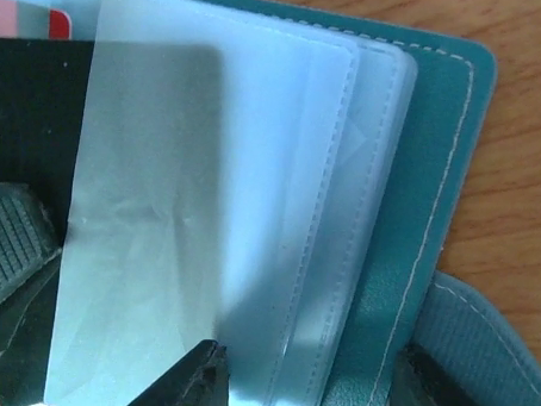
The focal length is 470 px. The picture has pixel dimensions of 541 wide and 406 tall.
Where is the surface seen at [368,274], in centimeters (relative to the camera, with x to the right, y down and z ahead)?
(1.8, 1.3, 8.5)

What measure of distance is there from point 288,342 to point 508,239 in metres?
0.045

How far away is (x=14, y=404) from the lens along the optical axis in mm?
112

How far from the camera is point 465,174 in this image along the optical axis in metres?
0.078

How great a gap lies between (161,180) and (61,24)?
0.041 metres

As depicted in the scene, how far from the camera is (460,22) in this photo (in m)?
0.077

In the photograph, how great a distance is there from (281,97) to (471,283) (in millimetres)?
49

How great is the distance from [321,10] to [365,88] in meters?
0.023

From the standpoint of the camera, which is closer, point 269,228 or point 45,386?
point 269,228

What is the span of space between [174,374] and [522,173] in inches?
2.63

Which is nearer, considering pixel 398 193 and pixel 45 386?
pixel 398 193

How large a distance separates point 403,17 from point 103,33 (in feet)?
0.183

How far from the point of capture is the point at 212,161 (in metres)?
0.086

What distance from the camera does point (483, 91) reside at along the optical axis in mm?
75

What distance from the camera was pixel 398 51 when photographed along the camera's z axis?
74 mm

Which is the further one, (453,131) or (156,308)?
(156,308)

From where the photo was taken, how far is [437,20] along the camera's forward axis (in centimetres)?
7.9

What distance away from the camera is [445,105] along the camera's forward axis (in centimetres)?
7.6

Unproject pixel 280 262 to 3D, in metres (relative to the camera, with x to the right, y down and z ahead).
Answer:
(0.002, 0.011, 0.086)

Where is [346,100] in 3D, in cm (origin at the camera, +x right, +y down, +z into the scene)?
(1.3, -1.7, 7.7)

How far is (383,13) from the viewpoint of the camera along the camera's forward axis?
0.083m
